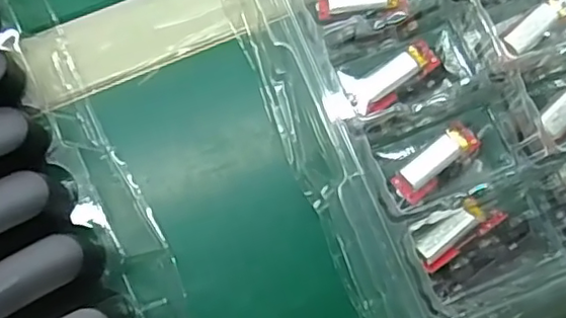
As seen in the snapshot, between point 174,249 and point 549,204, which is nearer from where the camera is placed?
point 549,204

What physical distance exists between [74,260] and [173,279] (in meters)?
0.05

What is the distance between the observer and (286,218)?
0.29 metres

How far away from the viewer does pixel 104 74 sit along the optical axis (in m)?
0.32

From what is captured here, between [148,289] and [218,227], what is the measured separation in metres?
0.04

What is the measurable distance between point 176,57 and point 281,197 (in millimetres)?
94

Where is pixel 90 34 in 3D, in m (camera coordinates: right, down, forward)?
(-0.100, -0.064, 0.325)

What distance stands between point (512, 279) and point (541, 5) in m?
0.13

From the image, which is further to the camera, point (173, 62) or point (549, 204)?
point (173, 62)

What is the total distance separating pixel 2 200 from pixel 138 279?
68 mm

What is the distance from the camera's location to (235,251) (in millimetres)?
296

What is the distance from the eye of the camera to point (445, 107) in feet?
0.93

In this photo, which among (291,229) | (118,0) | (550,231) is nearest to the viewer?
(550,231)

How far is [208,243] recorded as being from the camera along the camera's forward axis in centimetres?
29.7

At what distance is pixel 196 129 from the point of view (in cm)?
31.5

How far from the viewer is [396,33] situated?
29.3 centimetres

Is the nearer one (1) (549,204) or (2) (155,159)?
(1) (549,204)

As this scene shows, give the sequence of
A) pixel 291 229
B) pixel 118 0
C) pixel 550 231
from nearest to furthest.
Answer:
pixel 550 231 < pixel 291 229 < pixel 118 0

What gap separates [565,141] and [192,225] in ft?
0.59

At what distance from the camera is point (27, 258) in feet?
0.85

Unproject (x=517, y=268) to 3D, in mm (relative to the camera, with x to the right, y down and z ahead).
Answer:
(102, 48, 265)

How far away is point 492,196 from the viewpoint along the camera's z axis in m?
0.28

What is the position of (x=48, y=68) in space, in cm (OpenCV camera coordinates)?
(-11.8, -4.6, 31.5)
